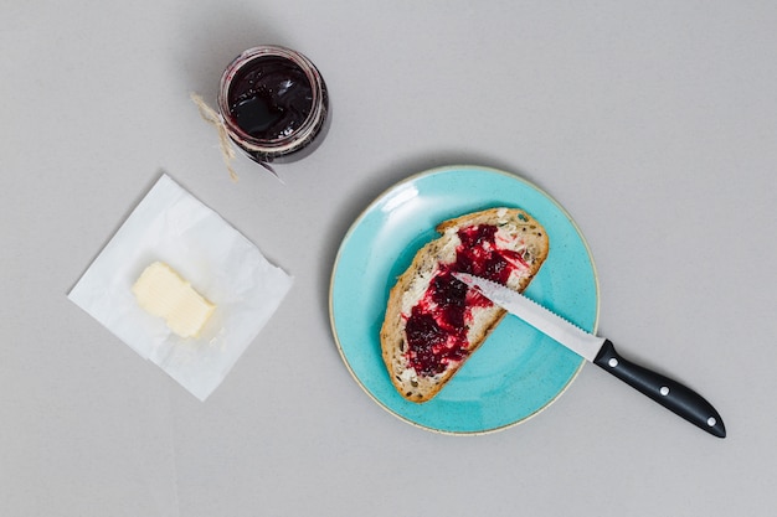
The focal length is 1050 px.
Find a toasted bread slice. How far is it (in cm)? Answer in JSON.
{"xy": [449, 304], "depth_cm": 74.2}
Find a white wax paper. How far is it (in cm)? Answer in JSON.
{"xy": [197, 264], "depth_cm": 76.7}
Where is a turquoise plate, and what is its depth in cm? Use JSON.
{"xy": [510, 347], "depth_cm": 75.4}
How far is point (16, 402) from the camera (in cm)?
77.8
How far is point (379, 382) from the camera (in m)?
0.744
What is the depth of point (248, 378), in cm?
77.0
